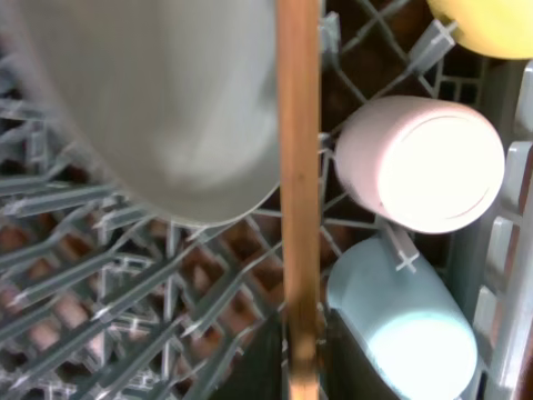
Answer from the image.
How far do the fingertips need to slide left or right to match up with the yellow bowl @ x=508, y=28 (cm)? Format: JSON Use signs: + is right.
=> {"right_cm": 7.9}
Aligning with the cup @ x=419, y=145. Lateral correction? Vertical correction (cm)? Format: JSON Positive means right and up.
=> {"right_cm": 4.7, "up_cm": 2.7}
Question for the scene: gripper goes 4 centimetres ahead in its facing direction — is the yellow bowl still beyond it? Format: JSON
=> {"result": true}
How far ahead of your fingertips is the cup @ x=419, y=145, counting only the way the gripper faces (cm)? Format: JSON
=> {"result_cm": 7.4}
